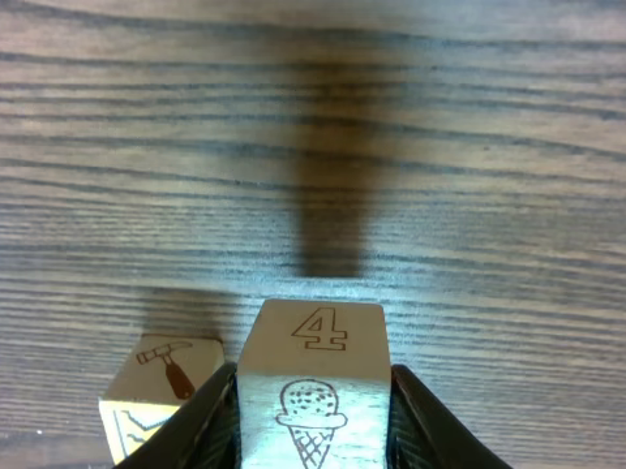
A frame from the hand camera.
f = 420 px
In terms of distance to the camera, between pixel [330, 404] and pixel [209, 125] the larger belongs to pixel [209, 125].
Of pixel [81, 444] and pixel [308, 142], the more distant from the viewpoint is pixel [81, 444].
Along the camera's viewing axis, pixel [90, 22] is eleven centimetres out.
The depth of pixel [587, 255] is thirteen centimetres.
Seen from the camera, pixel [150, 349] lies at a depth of fourteen centimetres.
